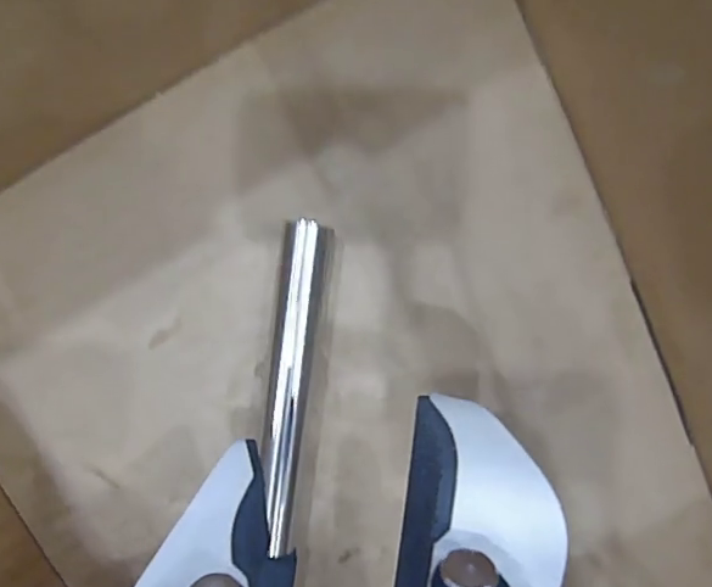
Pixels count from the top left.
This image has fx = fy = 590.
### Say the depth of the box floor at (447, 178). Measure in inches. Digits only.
7.5

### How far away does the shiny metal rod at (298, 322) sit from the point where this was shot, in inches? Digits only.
7.1

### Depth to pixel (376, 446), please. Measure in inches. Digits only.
7.6

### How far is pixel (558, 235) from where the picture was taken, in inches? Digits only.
7.5

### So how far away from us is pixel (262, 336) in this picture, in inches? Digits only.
7.6

